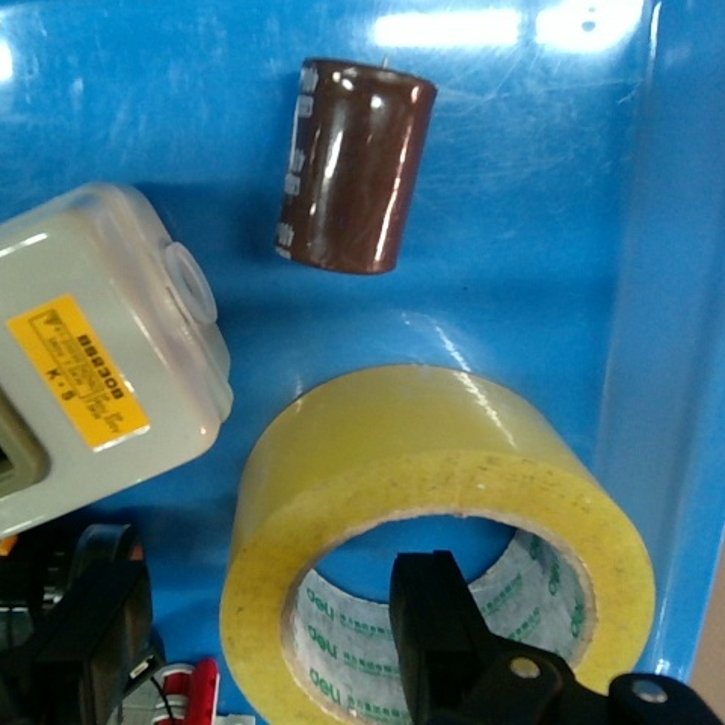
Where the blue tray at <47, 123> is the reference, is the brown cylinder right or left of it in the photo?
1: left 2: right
2

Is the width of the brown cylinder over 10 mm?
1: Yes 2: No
1

